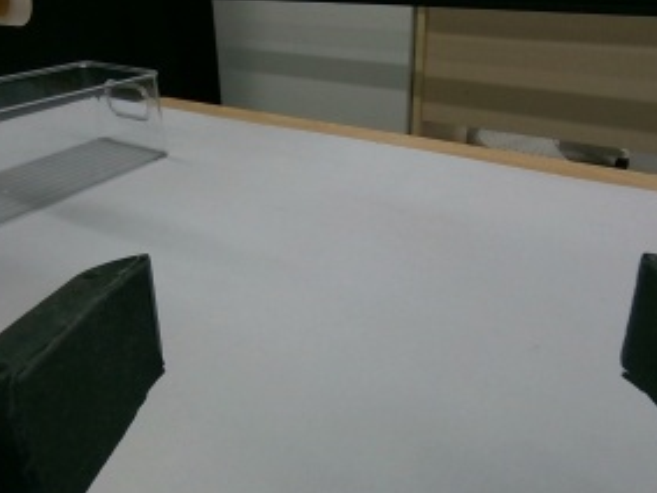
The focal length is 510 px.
Seen from the camera, the spot at pixel (40, 56) lies at a depth of 125.6 centimetres.
The spot at pixel (507, 180) is at a depth of 39.5 centimetres.
Of the spot at pixel (302, 294) and the spot at pixel (124, 410), the lower depth value goes to the spot at pixel (124, 410).
Along the camera's viewing axis, the spot at pixel (191, 352) is 23.7 centimetres out.
